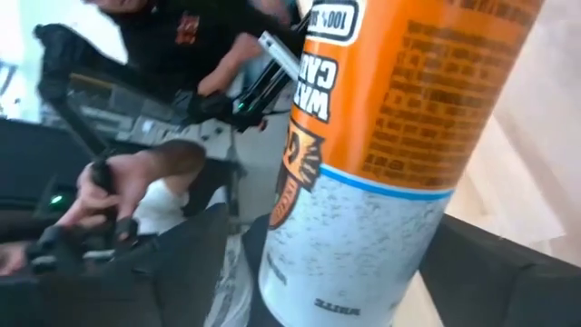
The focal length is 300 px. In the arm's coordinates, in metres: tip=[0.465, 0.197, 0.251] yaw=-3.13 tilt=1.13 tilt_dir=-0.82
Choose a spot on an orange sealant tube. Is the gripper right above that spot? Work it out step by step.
Orange sealant tube: pixel (408, 59)
Spot straight below the gripper: (548, 250)
Gap right in the picture ~ 0.058 m, after correcting for the viewing angle (in raw pixels, the point is left of the landing spot)
Gap up in the picture ~ 0.018 m
Picture right, in the arm's axes = (cos(yaw), sin(yaw)) = (cos(-3.13), sin(-3.13)) = (-1.000, -0.012)
Picture up, in the arm's axes = (-sin(yaw), cos(yaw)) = (0.012, -1.000)
Move = gap right * picture right + gap up * picture up = 0.058 * (-1.000, -0.012) + 0.018 * (0.012, -1.000) = (-0.058, -0.019) m
New position = tip + move = (0.465, 0.197) + (-0.058, -0.019) = (0.407, 0.178) m
Distance to move = sqrt((-0.058)**2 + (-0.019)**2) = 0.061 m
Lined up (within 0.02 m)? 0.061 >= 0.02, so no
